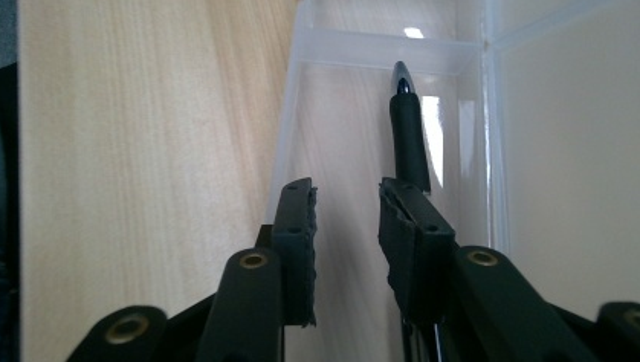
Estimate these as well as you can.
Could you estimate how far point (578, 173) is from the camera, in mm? 131
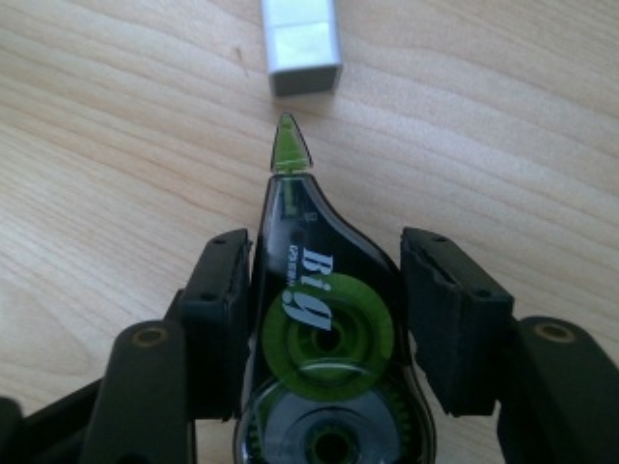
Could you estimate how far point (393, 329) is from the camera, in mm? 86
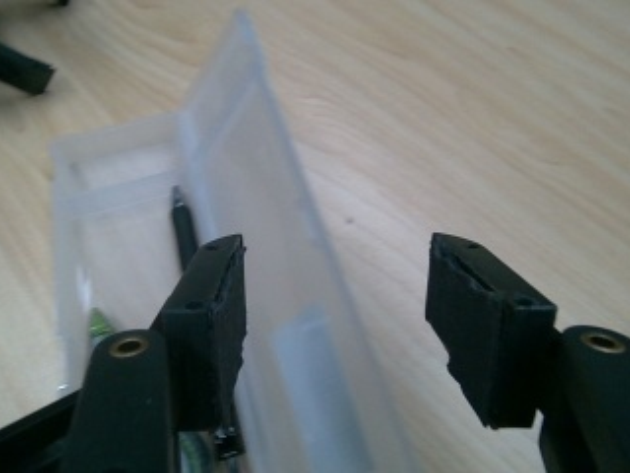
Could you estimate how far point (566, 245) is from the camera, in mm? 229
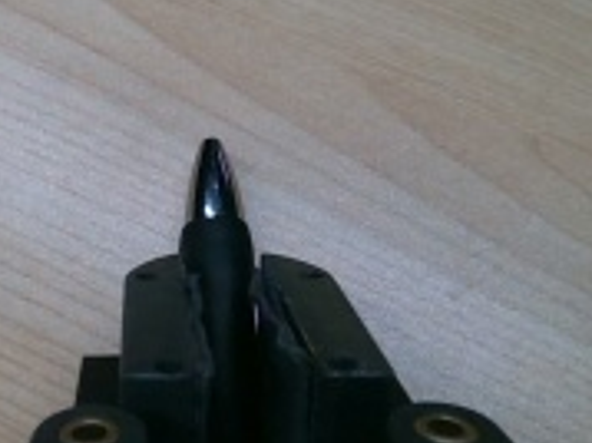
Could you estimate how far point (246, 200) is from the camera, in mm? 125
